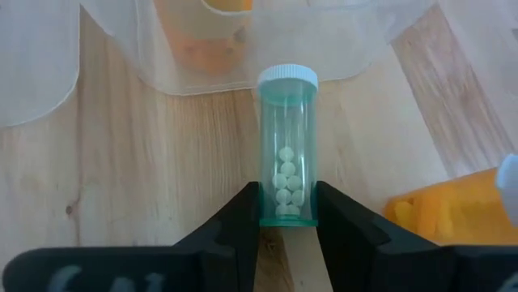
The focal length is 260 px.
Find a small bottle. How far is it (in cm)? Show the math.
Pixel: (288, 81)
Edge pixels: (287, 64), (287, 225)
Size in the image = 225 − 64 = 161 px
Actual size ≈ 6.2 cm
Distance from the camera = focal length × actual size ÷ size in the image = 260 × 6.2 ÷ 161 = 10.0 cm
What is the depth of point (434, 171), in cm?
12.5
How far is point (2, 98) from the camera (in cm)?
10.8
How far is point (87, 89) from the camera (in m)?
0.114
